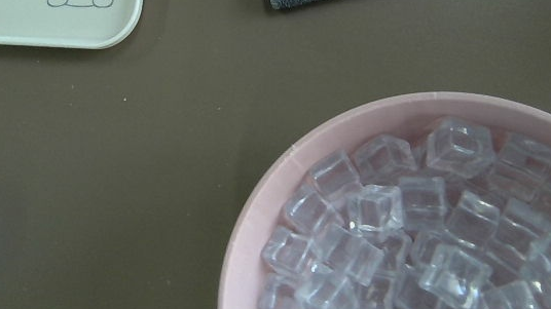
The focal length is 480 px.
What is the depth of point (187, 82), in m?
0.350
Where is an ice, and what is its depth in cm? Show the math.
Pixel: (454, 276)
Endpoints: (444, 300), (469, 255)
Size in pixels = sqrt((469 - 444)^2 + (300 - 255)^2) = 51 px
True size: about 2.6 cm
Depth = focal length * true size / size in pixels = 480 * 2.6 / 51 = 24.5 cm
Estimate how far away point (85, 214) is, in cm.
35.0
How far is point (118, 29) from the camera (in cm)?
37.0
